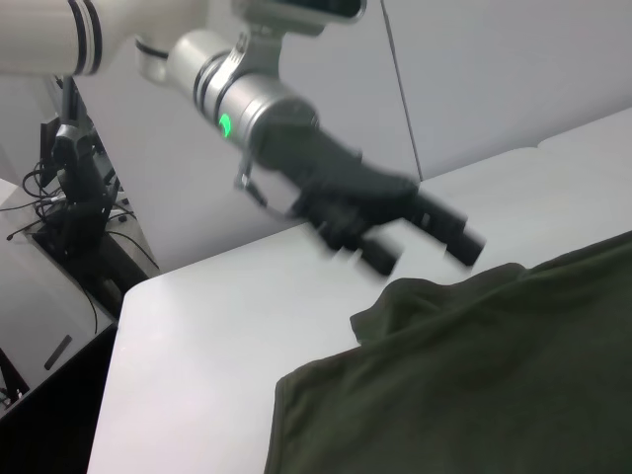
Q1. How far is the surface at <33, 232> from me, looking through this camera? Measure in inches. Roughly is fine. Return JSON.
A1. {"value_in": 72}

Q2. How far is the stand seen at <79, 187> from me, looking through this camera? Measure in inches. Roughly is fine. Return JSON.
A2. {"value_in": 60}

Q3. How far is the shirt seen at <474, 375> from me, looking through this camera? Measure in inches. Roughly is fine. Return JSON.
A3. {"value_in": 17}

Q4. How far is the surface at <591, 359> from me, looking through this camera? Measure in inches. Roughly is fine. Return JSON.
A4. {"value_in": 17}

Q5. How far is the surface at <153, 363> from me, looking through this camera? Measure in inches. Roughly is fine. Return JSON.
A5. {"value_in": 24}

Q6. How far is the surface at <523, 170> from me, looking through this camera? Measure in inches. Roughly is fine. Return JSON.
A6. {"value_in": 31}

